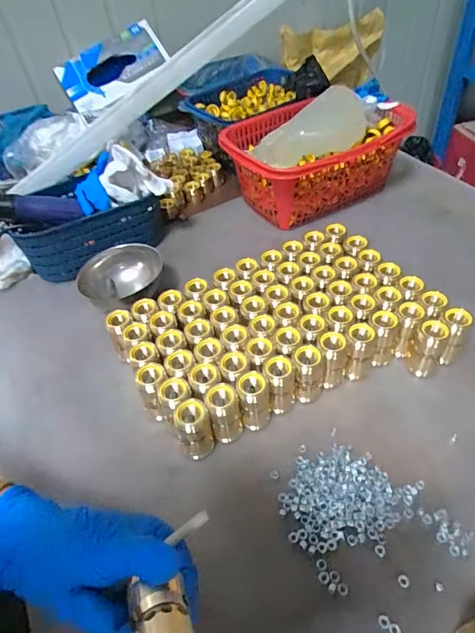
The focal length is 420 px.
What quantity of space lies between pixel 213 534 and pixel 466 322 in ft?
1.055

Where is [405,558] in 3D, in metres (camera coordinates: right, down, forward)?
(0.136, 0.195, 0.342)

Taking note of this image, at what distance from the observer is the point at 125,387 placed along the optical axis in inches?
19.31

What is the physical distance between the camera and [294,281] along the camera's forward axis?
502 mm

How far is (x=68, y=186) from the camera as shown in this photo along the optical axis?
64.7 centimetres

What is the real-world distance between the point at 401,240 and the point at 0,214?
0.580 metres

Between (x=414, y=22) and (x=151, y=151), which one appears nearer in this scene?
(x=151, y=151)

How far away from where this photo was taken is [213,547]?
0.356 meters

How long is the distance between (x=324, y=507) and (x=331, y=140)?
0.515 m

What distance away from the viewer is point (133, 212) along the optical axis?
0.607 metres

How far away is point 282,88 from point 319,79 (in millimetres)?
101

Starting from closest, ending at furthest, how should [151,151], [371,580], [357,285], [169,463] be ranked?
[371,580] < [169,463] < [357,285] < [151,151]

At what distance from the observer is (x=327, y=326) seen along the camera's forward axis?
447 millimetres

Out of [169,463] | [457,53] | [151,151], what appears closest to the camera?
[169,463]

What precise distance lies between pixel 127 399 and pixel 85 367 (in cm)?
8.4

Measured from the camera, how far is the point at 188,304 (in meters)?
0.489

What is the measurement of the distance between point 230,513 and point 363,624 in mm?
129

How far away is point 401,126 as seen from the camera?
63.2cm

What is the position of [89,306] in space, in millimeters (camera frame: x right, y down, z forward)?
(-203, -13, 582)

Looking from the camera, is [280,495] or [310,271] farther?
[310,271]

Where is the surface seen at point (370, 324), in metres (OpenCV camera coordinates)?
(0.142, 0.008, 0.451)

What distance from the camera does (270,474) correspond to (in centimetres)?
39.8

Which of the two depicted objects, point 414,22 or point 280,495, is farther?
point 414,22
